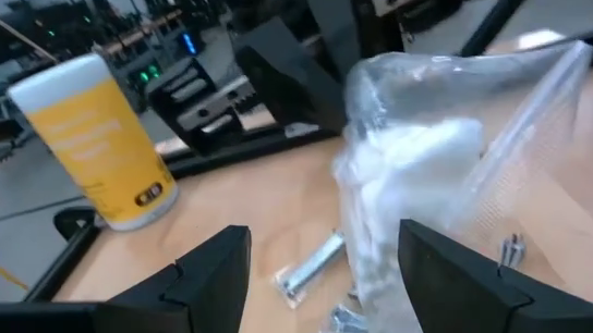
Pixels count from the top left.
Tell me the end-effector-frame translation to the packet at x=430, y=177. A rough figure will do.
=> 3 cm right, then 2 cm up, then 1 cm forward
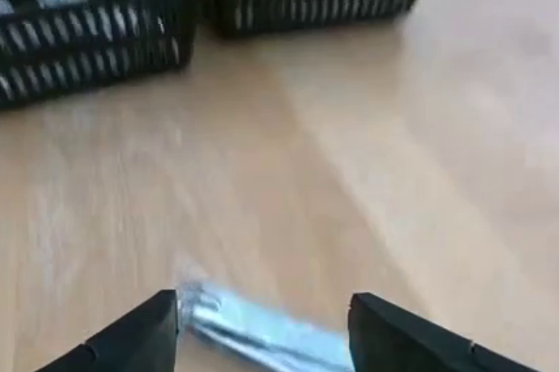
Tell me the end-effector-frame translation to the silvery tube. A rough figure will do.
=> 1 cm right, then 3 cm down, then 2 cm forward
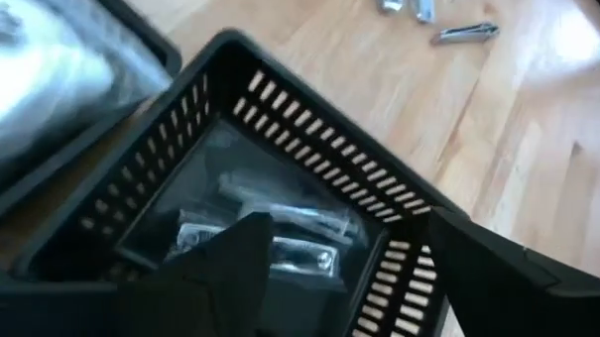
Tell me the end-effector-frame translation to the tray at x=298, y=109. A rough figure will do.
=> 2 cm left, then 3 cm up, then 5 cm forward
